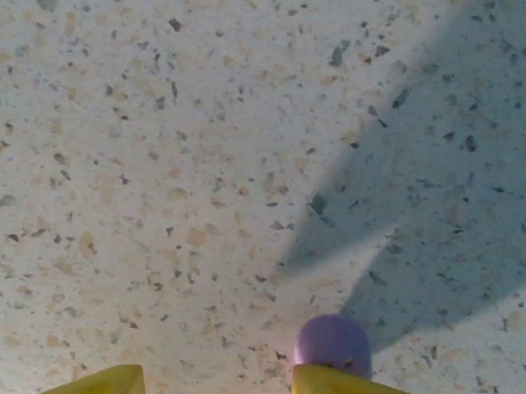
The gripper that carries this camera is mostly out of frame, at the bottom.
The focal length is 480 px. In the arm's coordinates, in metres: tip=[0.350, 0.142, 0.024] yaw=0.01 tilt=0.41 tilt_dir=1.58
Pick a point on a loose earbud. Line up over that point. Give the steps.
Loose earbud: at (332, 344)
Spot straight below the gripper: (217, 364)
Gap right in the picture ≈ 0.024 m
Gap up in the picture ≈ 0.007 m
Picture right, in the arm's axes = (cos(yaw), sin(yaw)) = (cos(0.01), sin(0.01)) = (1.000, 0.010)
Picture up, in the arm's axes = (-sin(yaw), cos(yaw)) = (-0.010, 1.000)
Move = gap right * picture right + gap up * picture up = 0.024 * (1.000, 0.010) + 0.007 * (-0.010, 1.000) = (0.024, 0.007) m
Goal = tip + move = (0.350, 0.142) + (0.024, 0.007) = (0.374, 0.149) m
Length of the move = sqrt(0.024^2 + 0.007^2) = 0.025 m
Lined up before the move (within 0.02 m)? 0.025 >= 0.02, so no
